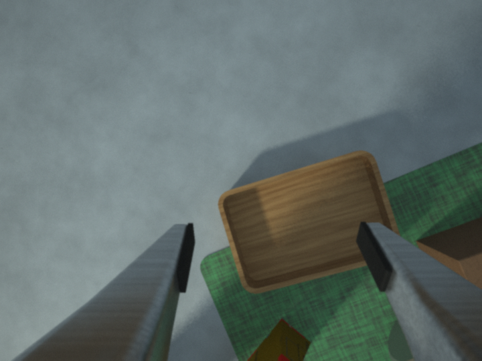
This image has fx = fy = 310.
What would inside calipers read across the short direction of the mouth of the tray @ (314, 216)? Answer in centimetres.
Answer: 10
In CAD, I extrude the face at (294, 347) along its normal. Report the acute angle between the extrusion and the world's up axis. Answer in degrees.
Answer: 90
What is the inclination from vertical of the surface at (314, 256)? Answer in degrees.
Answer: 90
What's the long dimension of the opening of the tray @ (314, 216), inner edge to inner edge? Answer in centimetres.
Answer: 15
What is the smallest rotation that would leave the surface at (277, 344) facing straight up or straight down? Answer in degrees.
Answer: 90
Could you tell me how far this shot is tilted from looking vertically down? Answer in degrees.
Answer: 8
